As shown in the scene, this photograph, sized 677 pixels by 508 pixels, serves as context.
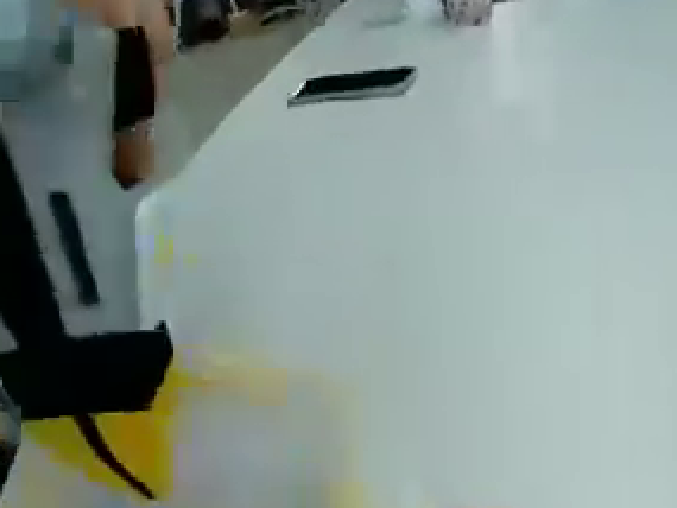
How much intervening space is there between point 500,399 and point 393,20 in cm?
94.8

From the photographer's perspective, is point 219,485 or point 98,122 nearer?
point 98,122

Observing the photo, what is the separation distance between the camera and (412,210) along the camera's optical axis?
15.21 inches

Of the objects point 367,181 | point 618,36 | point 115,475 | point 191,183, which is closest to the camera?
point 115,475

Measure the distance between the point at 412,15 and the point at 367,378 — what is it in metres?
0.96

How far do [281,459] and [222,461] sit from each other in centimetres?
3.5

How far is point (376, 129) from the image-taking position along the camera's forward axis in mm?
521

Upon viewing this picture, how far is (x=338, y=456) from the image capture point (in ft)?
0.77

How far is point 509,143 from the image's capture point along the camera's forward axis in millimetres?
442

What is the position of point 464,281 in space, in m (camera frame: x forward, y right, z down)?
(0.310, 0.079, 0.017)

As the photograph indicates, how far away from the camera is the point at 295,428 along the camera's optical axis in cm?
25.3

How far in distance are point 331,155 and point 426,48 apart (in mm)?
375

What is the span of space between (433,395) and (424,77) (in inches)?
19.68

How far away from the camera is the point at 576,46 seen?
2.193 feet

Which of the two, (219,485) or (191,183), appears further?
(191,183)

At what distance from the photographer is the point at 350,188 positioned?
432 millimetres

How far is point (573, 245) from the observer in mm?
313

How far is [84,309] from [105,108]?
44mm

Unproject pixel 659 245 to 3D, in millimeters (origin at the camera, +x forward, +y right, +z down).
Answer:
(293, 217, -10)

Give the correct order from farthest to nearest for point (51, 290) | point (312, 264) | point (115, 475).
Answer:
1. point (312, 264)
2. point (115, 475)
3. point (51, 290)

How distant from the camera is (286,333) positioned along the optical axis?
0.31m

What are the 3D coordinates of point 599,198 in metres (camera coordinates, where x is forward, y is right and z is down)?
(0.349, 0.199, -0.047)
